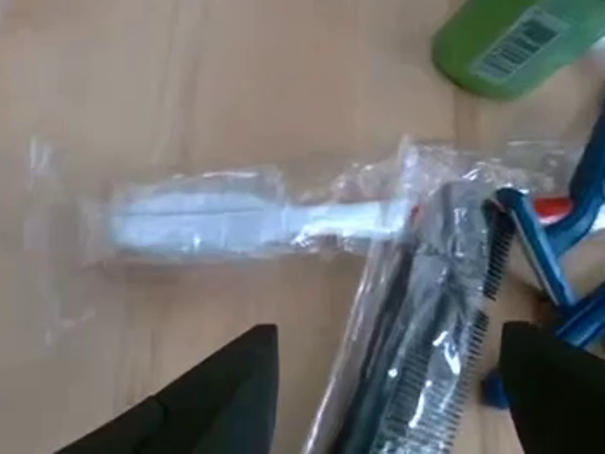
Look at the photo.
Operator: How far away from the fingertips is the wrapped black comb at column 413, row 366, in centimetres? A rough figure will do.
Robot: 2 cm.
